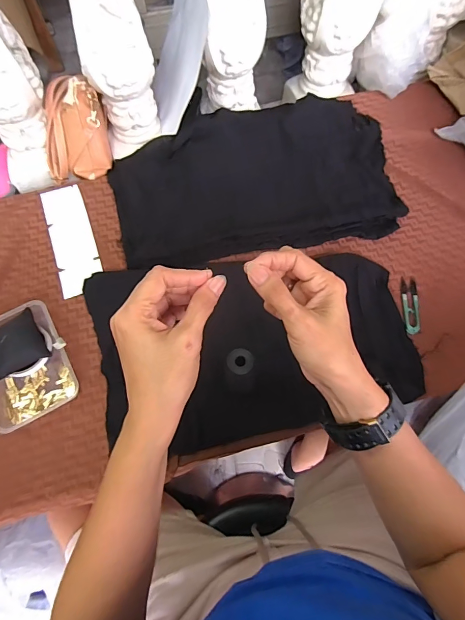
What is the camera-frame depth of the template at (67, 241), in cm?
64.2
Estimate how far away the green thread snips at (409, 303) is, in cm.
58.1
